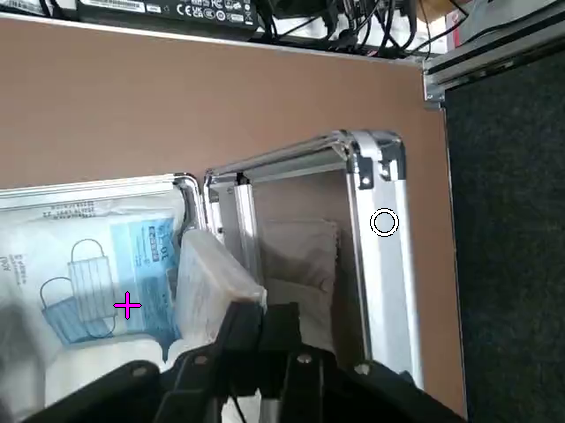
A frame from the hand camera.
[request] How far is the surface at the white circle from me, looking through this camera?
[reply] 14 centimeters
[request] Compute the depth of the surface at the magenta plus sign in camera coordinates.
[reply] 26 centimeters
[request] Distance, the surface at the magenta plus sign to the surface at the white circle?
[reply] 21 centimeters
